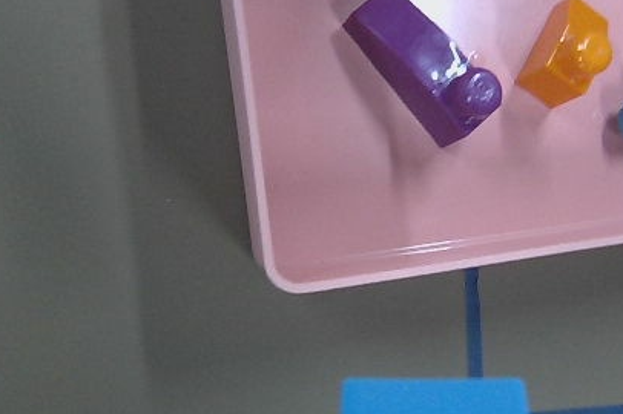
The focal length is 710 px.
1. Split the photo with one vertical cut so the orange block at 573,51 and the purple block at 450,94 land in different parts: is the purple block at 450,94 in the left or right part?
left
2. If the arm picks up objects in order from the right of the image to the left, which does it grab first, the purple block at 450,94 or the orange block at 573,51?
the orange block
